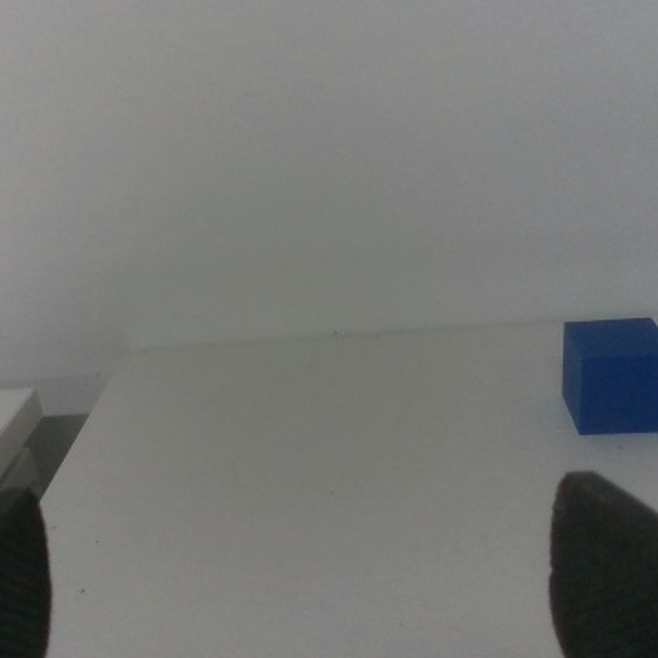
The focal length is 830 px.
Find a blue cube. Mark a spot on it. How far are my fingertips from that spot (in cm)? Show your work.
Where the fingertips would meet: at (307, 532), depth ~ 11.9 cm
Blue cube: at (616, 373), depth ~ 46.6 cm
Forward = object depth - fingertip depth = 46.6 - 11.9 = 34.7 cm
Right of the fingertips ~ 18.5 cm
Down from the fingertips ~ -0.6 cm
Total distance = sqrt(forward**2 + right**2 + down**2) = sqrt(34.7**2 + 18.5**2 + (-0.6)**2) = 39.3 cm
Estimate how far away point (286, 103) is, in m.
0.58
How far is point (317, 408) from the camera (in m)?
0.55
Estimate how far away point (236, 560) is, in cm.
42.0
